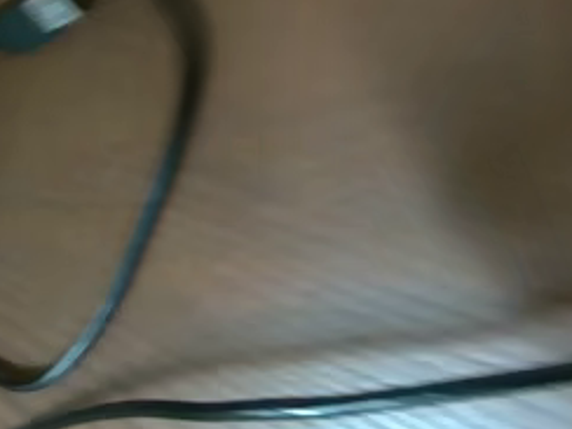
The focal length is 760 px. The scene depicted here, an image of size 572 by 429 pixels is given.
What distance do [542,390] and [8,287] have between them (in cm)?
16.2

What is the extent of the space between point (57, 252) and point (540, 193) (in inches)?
5.49

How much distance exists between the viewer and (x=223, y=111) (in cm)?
20.7

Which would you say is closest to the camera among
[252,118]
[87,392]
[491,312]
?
[491,312]

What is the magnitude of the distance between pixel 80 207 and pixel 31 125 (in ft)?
0.109

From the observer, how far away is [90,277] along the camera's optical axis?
0.224 metres

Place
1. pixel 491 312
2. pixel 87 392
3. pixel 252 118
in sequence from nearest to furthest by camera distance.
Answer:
pixel 491 312 < pixel 252 118 < pixel 87 392

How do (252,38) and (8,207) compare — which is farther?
(8,207)

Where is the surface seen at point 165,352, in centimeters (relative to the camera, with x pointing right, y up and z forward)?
(-3.5, -3.9, 21.2)

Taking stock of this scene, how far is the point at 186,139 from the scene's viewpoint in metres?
0.212

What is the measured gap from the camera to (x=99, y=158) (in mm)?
224

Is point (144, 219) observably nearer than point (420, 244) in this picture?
No

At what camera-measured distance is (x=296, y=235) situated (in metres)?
0.196

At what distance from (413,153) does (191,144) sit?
2.45 inches

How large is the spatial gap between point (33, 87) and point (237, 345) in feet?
0.349

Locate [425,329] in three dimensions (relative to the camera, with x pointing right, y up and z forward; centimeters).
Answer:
(3.2, -2.7, 18.1)

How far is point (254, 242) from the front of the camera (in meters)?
0.201

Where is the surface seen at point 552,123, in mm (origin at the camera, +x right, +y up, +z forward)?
(57, 20, 172)

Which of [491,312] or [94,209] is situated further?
[94,209]

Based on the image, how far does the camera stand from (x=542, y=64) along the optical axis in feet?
0.568

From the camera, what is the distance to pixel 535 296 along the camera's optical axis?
17.2 centimetres

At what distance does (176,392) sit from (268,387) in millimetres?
29

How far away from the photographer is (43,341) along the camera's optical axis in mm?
231
